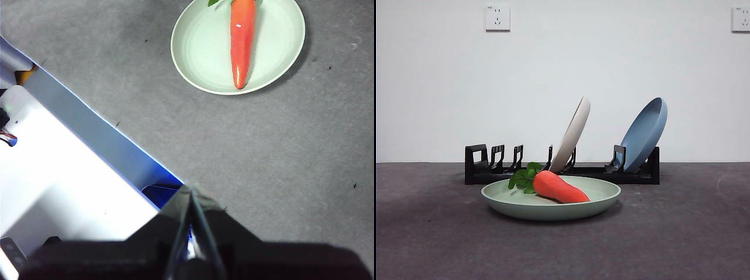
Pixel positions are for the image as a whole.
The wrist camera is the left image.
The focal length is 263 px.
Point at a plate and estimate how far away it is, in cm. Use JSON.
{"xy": [202, 50], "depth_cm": 42.5}
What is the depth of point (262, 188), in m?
0.346
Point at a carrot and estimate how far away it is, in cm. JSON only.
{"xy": [241, 40], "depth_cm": 38.0}
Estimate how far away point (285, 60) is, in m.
0.375
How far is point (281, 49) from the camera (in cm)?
39.0
